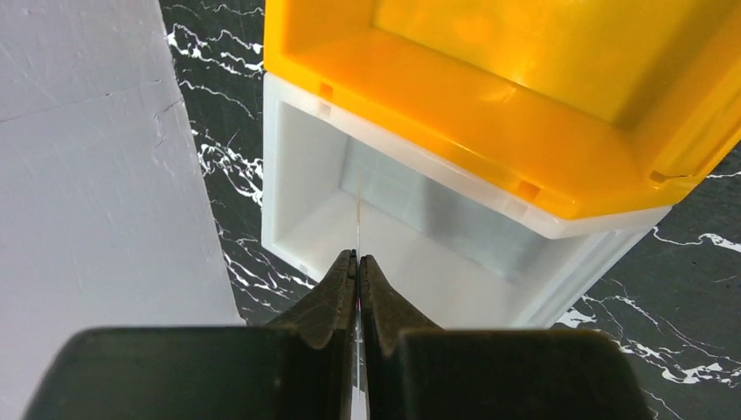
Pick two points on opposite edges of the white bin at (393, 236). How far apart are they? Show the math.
True size ≈ 18.2 cm
Edge pixels: (264, 170), (597, 280)
Size in the image = √((597 − 264)² + (280 − 170)²) = 351 px
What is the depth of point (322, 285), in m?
0.105
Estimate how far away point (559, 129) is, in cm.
16.3
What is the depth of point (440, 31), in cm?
19.3
